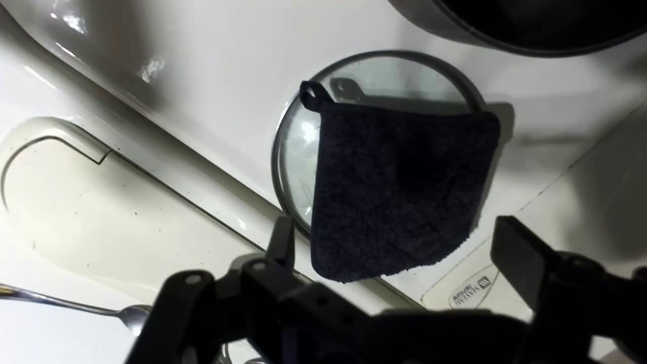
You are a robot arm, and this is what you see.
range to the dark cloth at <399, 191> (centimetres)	27.1
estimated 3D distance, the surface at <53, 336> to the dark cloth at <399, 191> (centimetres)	39.8
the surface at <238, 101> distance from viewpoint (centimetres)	30.2
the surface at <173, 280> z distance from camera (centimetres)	10.6
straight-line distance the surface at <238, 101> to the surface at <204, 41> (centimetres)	5.0
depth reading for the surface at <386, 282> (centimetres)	40.4
